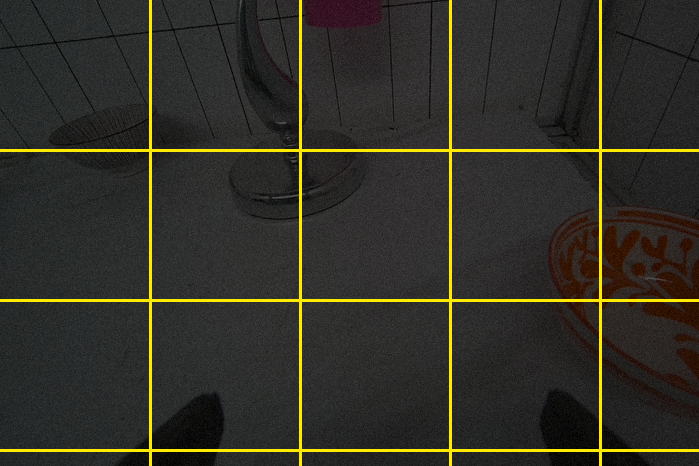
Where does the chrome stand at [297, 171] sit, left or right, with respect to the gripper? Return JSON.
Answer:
{"value": "left"}
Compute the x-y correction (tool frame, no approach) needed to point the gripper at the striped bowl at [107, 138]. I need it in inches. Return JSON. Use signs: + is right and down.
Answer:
{"right_in": -12, "down_in": 0}
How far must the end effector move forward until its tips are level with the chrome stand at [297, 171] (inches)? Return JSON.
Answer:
{"value_in": 11}
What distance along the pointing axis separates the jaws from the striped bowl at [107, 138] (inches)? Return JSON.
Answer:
{"value_in": 12}
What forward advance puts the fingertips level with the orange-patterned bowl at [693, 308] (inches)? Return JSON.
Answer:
{"value_in": 4}
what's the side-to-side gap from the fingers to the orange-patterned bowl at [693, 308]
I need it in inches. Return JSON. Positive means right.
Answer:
{"right_in": 7}
